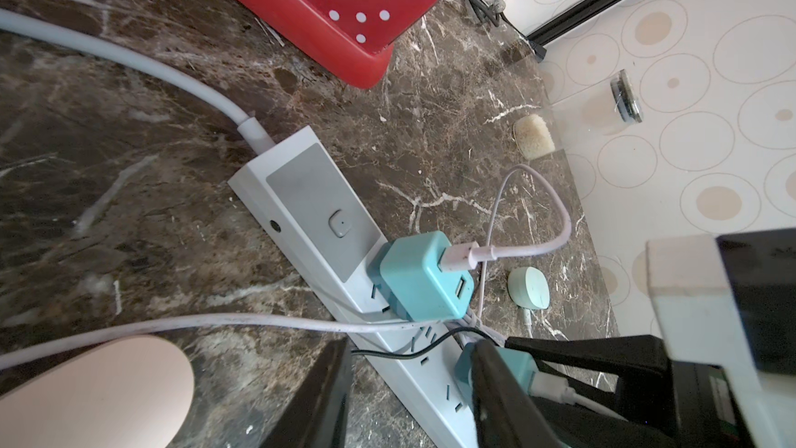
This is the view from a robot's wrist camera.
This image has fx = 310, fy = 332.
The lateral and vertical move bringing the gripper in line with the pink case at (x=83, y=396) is 0.102 metres to the left and 0.012 metres down.
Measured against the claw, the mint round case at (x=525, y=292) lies right.
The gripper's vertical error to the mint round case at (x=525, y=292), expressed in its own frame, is 0.159 metres down.
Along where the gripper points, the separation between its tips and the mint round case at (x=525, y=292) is 0.180 metres.
